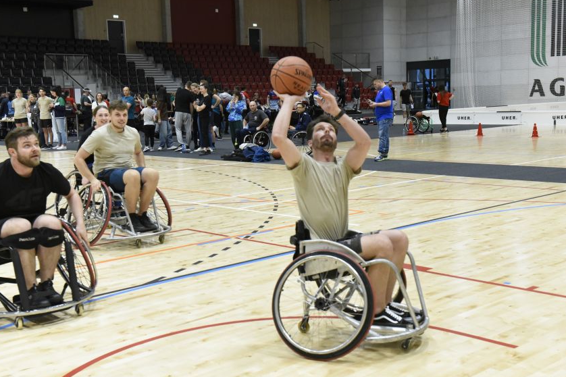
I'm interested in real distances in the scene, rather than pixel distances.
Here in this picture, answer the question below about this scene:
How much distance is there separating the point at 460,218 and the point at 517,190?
2.06m

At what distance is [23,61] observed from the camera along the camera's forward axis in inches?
898

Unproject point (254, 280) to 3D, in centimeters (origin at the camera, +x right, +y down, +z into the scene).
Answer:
(-19, 60, 452)

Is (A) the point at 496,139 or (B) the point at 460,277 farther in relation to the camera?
(A) the point at 496,139

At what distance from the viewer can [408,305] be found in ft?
10.5

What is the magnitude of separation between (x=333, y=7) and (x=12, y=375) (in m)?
32.6

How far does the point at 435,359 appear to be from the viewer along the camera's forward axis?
120 inches

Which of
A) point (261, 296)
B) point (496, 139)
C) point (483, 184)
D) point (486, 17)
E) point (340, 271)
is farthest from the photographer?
point (486, 17)

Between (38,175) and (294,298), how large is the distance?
5.38 feet

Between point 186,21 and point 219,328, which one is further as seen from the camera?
point 186,21

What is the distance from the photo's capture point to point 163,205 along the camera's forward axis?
7.64 m

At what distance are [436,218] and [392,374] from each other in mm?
3731

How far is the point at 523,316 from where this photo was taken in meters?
3.60

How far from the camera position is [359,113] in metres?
27.9

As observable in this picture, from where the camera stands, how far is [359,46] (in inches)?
1300

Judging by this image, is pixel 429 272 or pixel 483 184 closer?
pixel 429 272

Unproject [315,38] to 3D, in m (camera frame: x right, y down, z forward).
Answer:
(1.59, -7.28, 33.58)

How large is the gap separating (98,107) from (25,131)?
2670 mm

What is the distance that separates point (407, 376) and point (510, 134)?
15989 millimetres

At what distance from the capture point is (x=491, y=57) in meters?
26.7

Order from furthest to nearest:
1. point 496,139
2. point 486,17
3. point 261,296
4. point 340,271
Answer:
point 486,17 > point 496,139 > point 261,296 > point 340,271

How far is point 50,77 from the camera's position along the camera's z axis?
22431mm

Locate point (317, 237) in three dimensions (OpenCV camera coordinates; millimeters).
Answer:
(164, 236, 3347)
